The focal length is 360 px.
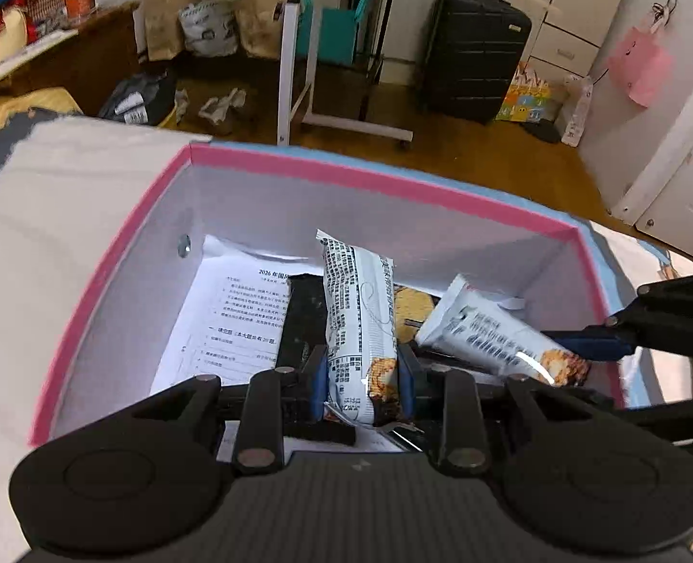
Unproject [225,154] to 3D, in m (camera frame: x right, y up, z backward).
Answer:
(-0.076, 0.079, -0.206)

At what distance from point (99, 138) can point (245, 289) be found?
0.329 metres

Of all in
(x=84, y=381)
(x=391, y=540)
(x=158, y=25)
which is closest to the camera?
(x=391, y=540)

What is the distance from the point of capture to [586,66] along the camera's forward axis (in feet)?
3.829

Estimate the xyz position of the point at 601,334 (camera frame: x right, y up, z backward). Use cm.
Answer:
(13.6, -3.0, -15.6)

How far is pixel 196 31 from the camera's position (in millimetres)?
967

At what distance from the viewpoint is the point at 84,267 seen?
0.868 feet

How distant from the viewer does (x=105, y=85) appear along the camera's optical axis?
0.642 m

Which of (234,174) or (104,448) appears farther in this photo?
(234,174)

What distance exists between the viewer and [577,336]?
166mm

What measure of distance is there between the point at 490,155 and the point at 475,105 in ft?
0.787

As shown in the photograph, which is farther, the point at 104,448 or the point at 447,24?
the point at 447,24

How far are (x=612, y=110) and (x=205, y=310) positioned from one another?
1.648 metres

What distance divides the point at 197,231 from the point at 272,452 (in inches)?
8.80

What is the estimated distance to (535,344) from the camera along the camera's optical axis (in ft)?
0.534

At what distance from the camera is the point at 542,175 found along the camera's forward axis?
1.197 meters

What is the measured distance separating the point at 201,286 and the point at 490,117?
1.415 meters

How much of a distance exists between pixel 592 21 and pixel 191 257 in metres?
1.780

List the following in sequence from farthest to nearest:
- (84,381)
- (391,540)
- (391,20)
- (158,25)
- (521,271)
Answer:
(391,20)
(158,25)
(521,271)
(84,381)
(391,540)

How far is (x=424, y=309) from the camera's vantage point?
0.276 metres

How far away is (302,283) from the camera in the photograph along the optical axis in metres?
0.280

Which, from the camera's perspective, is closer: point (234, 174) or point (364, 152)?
point (234, 174)

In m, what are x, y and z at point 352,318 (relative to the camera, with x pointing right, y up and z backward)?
(0.002, -0.014, -0.143)
